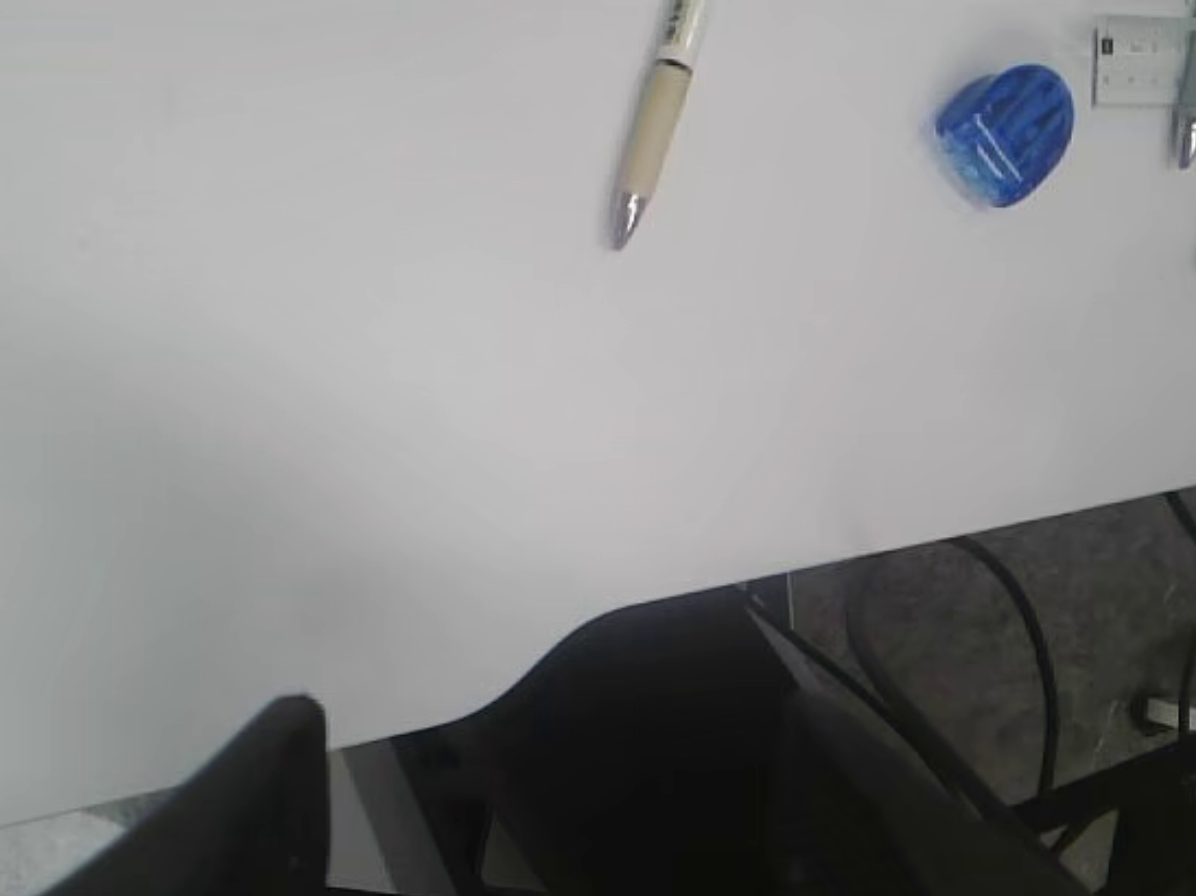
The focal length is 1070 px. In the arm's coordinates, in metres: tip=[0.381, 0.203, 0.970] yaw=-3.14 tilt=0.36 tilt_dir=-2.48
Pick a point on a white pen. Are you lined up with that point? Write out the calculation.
White pen: at (667, 88)
Spot straight below the gripper: (345, 497)
Gap right in the image ≈ 0.095 m
Gap up in the image ≈ 0.119 m
Image right, in the arm's axes = (cos(yaw), sin(yaw)) = (cos(-3.14), sin(-3.14)) = (-1.000, -0.002)
Image up, in the arm's axes = (-sin(yaw), cos(yaw)) = (0.002, -1.000)
Move = gap right · image right + gap up · image up = 0.095 · (-1.000, -0.002) + 0.119 · (0.002, -1.000) = (-0.095, -0.119) m
New position = tip + move = (0.381, 0.203) + (-0.095, -0.119) = (0.286, 0.084) m
Length of the move = √((-0.095)² + (-0.119)²) = 0.152 m
Lined up (within 0.02 m)? 0.152 ≥ 0.02, so no
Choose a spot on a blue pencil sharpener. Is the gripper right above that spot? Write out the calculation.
Blue pencil sharpener: at (1006, 130)
Spot straight below the gripper: (345, 497)
Gap right in the image ≈ 0.206 m
Gap up in the image ≈ 0.113 m
Image right, in the arm's axes = (cos(yaw), sin(yaw)) = (cos(-3.14), sin(-3.14)) = (-1.000, -0.002)
Image up, in the arm's axes = (-sin(yaw), cos(yaw)) = (0.002, -1.000)
Move = gap right · image right + gap up · image up = 0.206 · (-1.000, -0.002) + 0.113 · (0.002, -1.000) = (-0.206, -0.113) m
New position = tip + move = (0.381, 0.203) + (-0.206, -0.113) = (0.175, 0.090) m
Length of the move = √((-0.206)² + (-0.113)²) = 0.235 m
Lined up (within 0.02 m)? 0.235 ≥ 0.02, so no
